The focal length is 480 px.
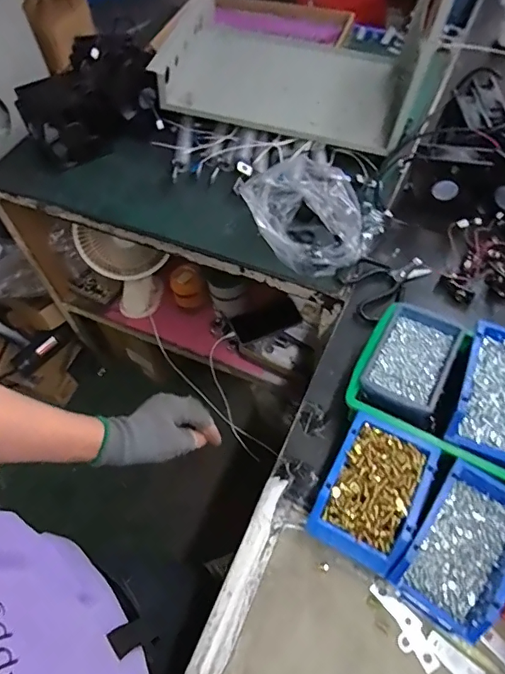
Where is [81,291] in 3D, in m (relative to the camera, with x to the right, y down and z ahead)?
(-0.447, -0.118, 1.246)

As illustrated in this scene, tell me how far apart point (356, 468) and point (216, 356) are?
622mm

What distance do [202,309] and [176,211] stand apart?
328 mm

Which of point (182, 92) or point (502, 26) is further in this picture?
point (502, 26)

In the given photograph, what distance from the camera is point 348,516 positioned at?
1.777ft

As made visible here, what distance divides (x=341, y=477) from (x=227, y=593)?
0.19 m

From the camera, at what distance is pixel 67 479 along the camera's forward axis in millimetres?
1345

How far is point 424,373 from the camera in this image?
24.45 inches

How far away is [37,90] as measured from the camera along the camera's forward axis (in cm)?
89.7

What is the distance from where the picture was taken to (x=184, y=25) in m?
0.99

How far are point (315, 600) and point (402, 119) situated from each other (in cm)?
72.9

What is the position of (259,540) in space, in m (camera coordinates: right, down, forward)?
(0.009, 0.249, 0.583)

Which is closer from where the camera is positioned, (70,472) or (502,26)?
(502,26)

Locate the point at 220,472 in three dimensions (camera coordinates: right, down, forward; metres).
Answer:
(-0.086, 0.358, 1.264)

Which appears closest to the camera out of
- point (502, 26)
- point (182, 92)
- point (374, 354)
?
point (374, 354)

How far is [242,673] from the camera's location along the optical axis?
1.701 feet

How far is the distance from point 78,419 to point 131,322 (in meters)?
0.79

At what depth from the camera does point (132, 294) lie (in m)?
1.24

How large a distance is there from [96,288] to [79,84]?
50.5 cm

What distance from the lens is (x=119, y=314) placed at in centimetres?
123.5

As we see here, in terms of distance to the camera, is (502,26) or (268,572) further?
(502,26)

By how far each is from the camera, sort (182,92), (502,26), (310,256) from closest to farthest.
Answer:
1. (310,256)
2. (182,92)
3. (502,26)

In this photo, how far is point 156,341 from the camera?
1.20 metres
